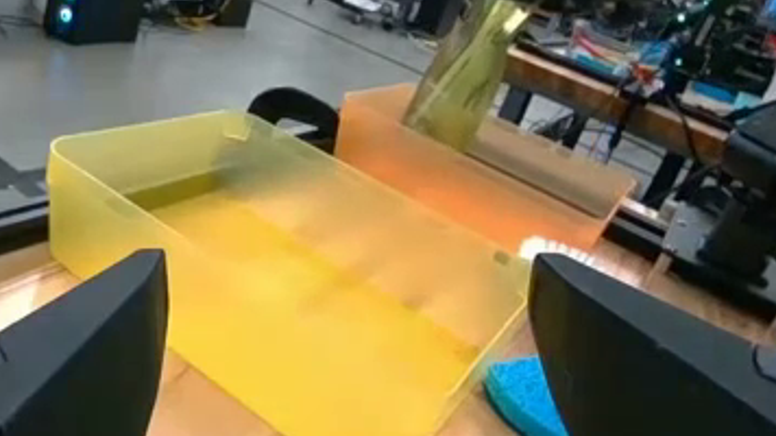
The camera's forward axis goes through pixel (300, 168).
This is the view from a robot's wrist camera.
Question: With x right, y down, z forward as the camera axes, give the position of the blue sponge relative to the gripper's fingertips in centimetres.
Answer: (11.3, 10.3, 29.1)

